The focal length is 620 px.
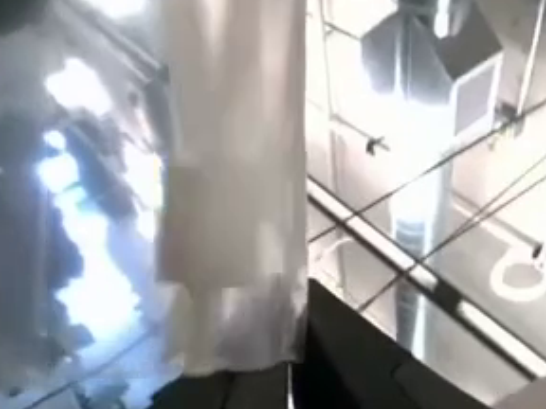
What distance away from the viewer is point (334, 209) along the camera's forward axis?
3.881 meters

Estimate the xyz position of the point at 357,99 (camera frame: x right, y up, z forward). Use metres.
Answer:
(0.469, 0.595, 3.527)

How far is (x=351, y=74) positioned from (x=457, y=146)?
87.8 cm

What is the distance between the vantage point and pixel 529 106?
2582 mm

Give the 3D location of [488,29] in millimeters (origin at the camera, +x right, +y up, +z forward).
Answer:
(848, 697, 2508)

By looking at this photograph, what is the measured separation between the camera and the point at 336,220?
3796 millimetres

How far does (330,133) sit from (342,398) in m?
3.880

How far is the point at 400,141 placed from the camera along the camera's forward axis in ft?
9.564

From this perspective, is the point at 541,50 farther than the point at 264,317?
Yes

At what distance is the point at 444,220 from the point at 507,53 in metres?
0.963

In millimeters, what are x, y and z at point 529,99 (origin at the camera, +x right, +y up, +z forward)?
(1031, 427, 2573)

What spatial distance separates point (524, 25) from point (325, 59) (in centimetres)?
134.4

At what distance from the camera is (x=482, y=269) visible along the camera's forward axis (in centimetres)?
323.0

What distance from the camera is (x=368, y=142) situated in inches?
143.90

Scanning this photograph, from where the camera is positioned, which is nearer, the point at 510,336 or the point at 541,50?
the point at 541,50

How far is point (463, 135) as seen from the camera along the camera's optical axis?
2.729m

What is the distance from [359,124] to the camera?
3625 mm

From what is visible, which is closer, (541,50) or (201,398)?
(201,398)

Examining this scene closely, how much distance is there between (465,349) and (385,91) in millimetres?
1694

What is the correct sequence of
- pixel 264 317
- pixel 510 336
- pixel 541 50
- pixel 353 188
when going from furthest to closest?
pixel 353 188 → pixel 510 336 → pixel 541 50 → pixel 264 317

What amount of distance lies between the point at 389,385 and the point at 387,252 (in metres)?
3.433

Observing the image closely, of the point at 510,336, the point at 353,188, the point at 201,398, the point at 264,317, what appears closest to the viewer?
the point at 201,398

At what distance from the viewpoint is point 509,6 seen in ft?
7.981
